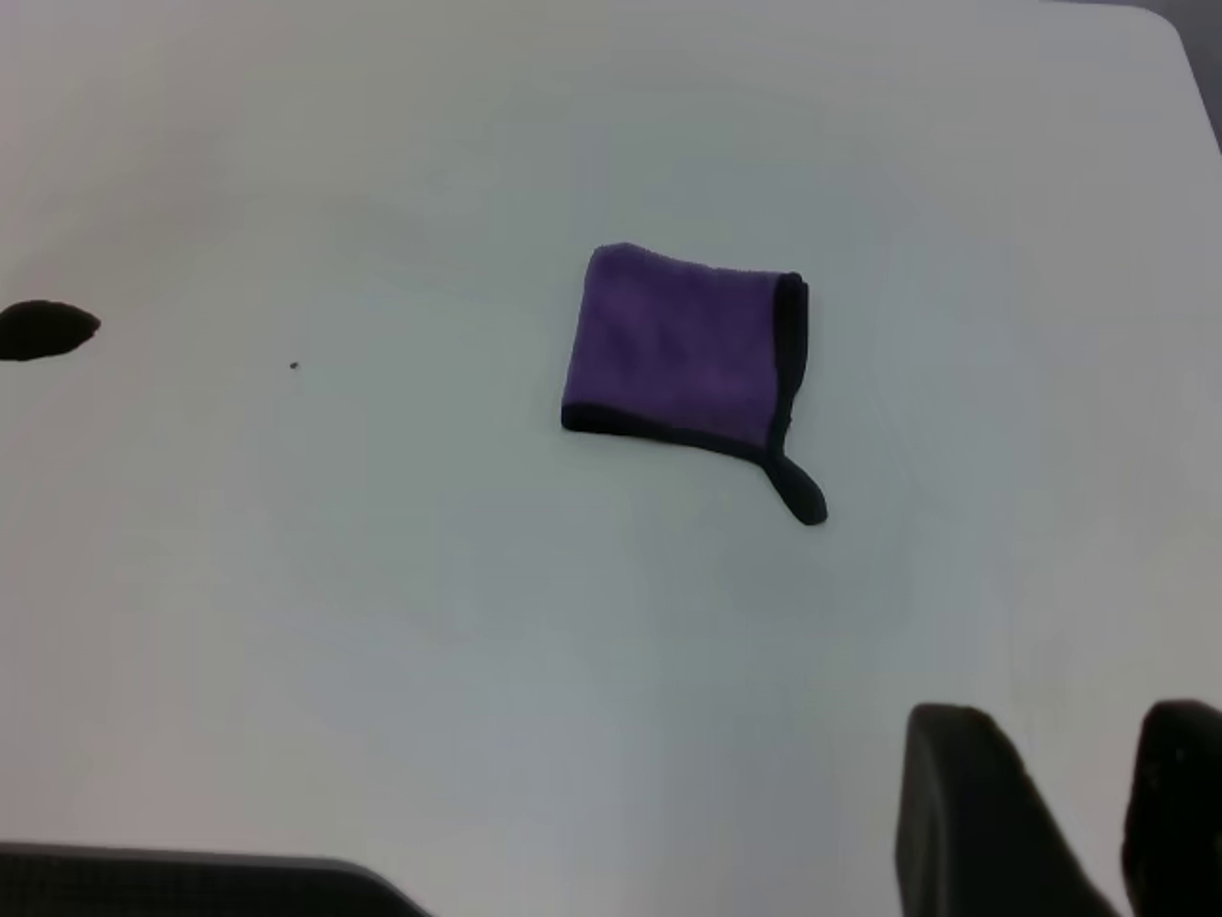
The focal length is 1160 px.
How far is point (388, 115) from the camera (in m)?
0.700
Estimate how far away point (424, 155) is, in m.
0.681
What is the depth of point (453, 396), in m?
0.581
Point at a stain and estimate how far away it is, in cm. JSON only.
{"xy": [42, 329], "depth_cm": 60.1}
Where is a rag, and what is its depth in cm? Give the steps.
Pixel: (688, 354)
Edges: (571, 358), (793, 397)
Size in the image = sqrt((793 - 571)**2 + (397 - 358)**2) = 225 px
True size ~ 11.1 cm
Depth = focal length * true size / size in the image = 1160 * 11.1 / 225 = 57.2 cm
